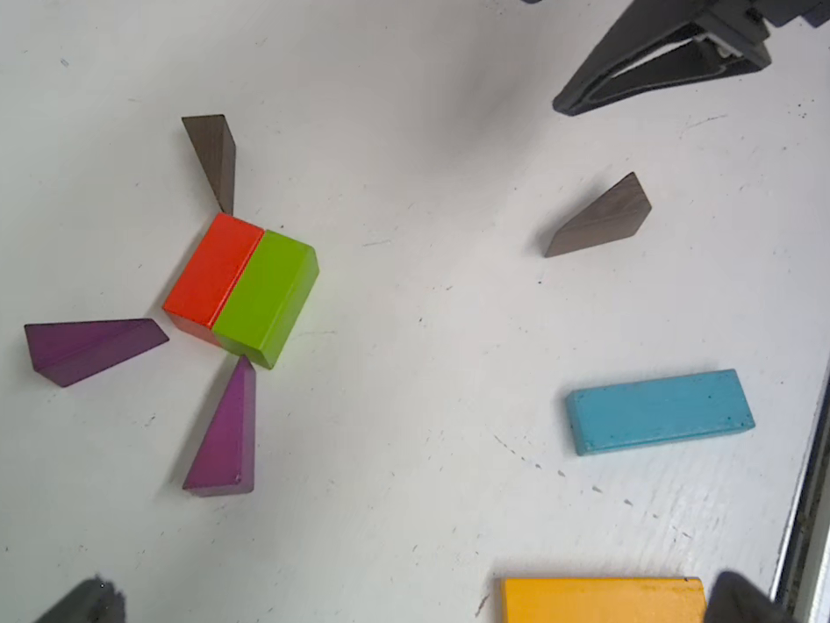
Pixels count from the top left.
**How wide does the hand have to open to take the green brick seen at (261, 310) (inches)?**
Approx. 1.4 inches.

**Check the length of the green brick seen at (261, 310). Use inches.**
Approx. 2.5 inches.

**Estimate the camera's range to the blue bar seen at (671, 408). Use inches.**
Approx. 11.9 inches.

